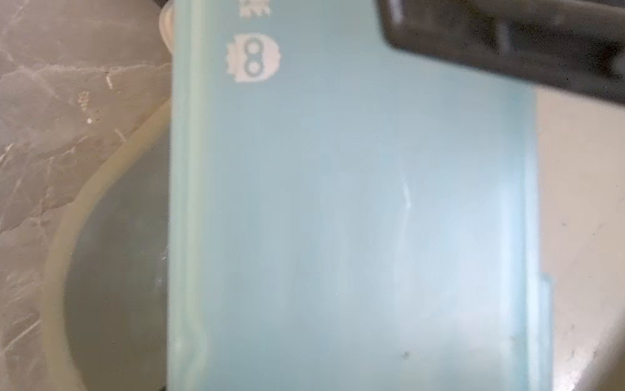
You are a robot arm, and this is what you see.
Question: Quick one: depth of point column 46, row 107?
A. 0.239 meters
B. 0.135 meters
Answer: A.

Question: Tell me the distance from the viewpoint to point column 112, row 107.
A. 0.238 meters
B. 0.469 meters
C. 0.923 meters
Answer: A.

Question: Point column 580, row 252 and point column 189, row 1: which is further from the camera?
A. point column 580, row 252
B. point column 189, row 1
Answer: A.

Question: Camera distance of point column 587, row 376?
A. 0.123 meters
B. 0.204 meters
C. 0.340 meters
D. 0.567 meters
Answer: B.

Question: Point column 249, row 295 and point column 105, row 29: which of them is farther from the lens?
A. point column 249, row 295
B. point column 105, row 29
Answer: B.

